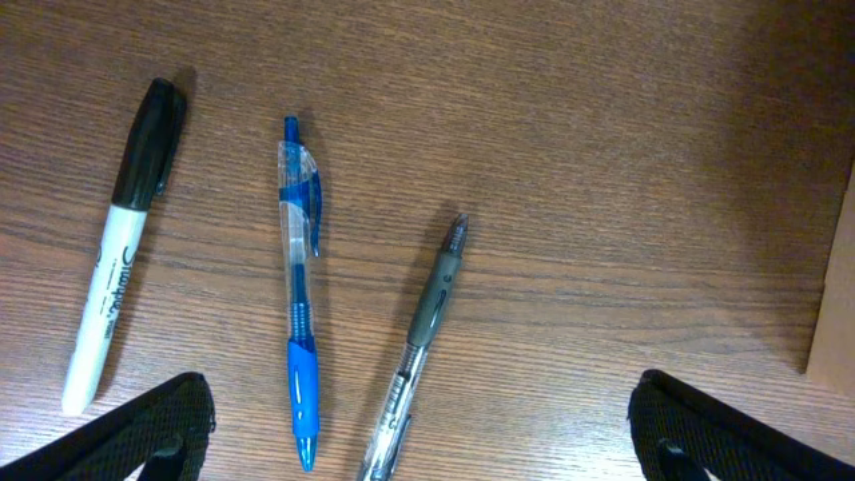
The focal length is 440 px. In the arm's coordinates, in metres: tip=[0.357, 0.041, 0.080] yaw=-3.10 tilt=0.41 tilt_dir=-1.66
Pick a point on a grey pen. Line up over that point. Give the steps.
Grey pen: pixel (421, 336)
Where the gripper would land: (414, 313)
Gap right in the image ≈ 0.004 m
Gap up in the image ≈ -0.009 m
Image right, in the arm's axes = (cos(yaw), sin(yaw)) = (cos(-3.10), sin(-3.10)) = (-0.999, -0.042)
Image up, in the arm's axes = (-sin(yaw), cos(yaw)) = (0.042, -0.999)
Move = gap right × image right + gap up × image up = 0.004 × (-0.999, -0.042) + (-0.009) × (0.042, -0.999) = (-0.004, 0.009) m
Target = tip + move = (0.357, 0.041) + (-0.004, 0.009) = (0.353, 0.050) m
Distance to move = √((-0.004)² + 0.009²) = 0.010 m
Already lined up (within 0.02 m)? 0.010 < 0.02, so yes
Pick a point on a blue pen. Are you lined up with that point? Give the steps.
Blue pen: pixel (301, 294)
Where the gripper would land: (414, 313)
Gap right in the image ≈ -0.045 m
Gap up in the image ≈ 0.008 m
Image right, in the arm's axes = (cos(yaw), sin(yaw)) = (cos(-3.10), sin(-3.10)) = (-0.999, -0.042)
Image up, in the arm's axes = (-sin(yaw), cos(yaw)) = (0.042, -0.999)
Move = gap right × image right + gap up × image up = -0.045 × (-0.999, -0.042) + 0.008 × (0.042, -0.999) = (0.045, -0.006) m
Target = tip + move = (0.357, 0.041) + (0.045, -0.006) = (0.402, 0.035) m
Distance to move = √(0.045² + (-0.006)²) = 0.045 m
Lined up (within 0.02 m)? 0.045 ≥ 0.02, so no
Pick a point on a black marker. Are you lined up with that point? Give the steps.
Black marker: pixel (124, 247)
Where the gripper would land: (414, 313)
Gap right in the image ≈ -0.110 m
Gap up in the image ≈ 0.026 m
Image right, in the arm's axes = (cos(yaw), sin(yaw)) = (cos(-3.10), sin(-3.10)) = (-0.999, -0.042)
Image up, in the arm's axes = (-sin(yaw), cos(yaw)) = (0.042, -0.999)
Move = gap right × image right + gap up × image up = -0.110 × (-0.999, -0.042) + 0.026 × (0.042, -0.999) = (0.111, -0.021) m
Target = tip + move = (0.357, 0.041) + (0.111, -0.021) = (0.468, 0.020) m
Distance to move = √(0.111² + (-0.021)²) = 0.113 m
Lined up (within 0.02 m)? 0.113 ≥ 0.02, so no
